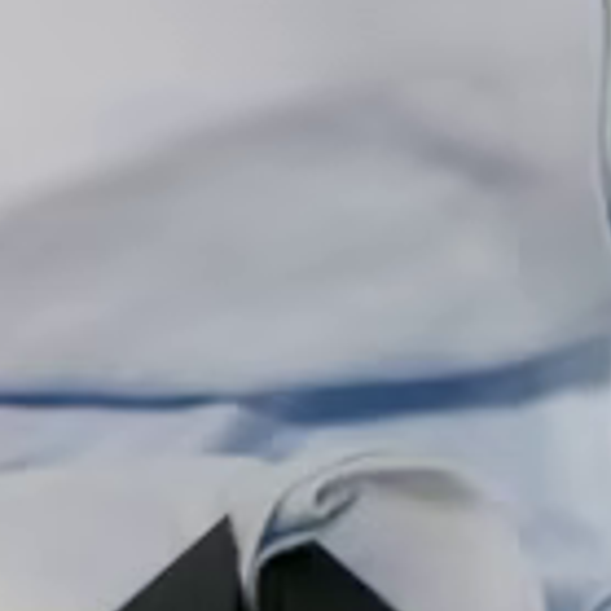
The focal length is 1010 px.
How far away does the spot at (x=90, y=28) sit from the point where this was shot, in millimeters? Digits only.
292

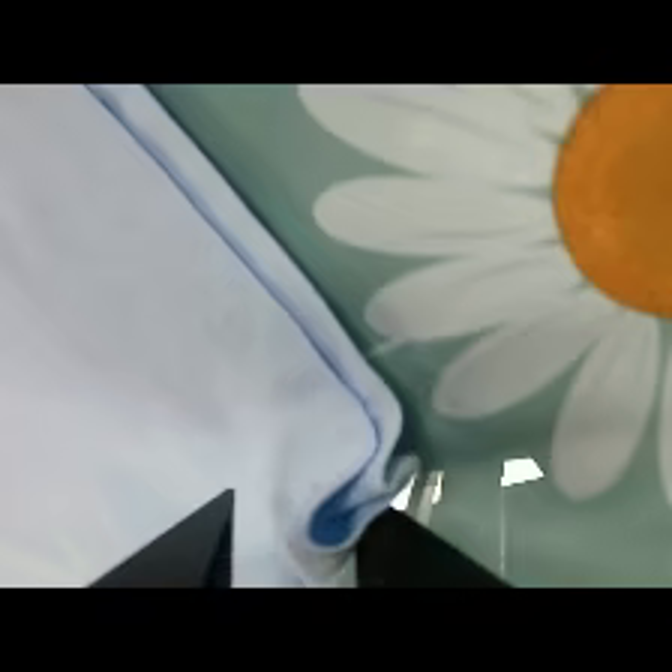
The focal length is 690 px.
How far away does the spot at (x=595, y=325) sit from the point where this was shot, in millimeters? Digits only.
129

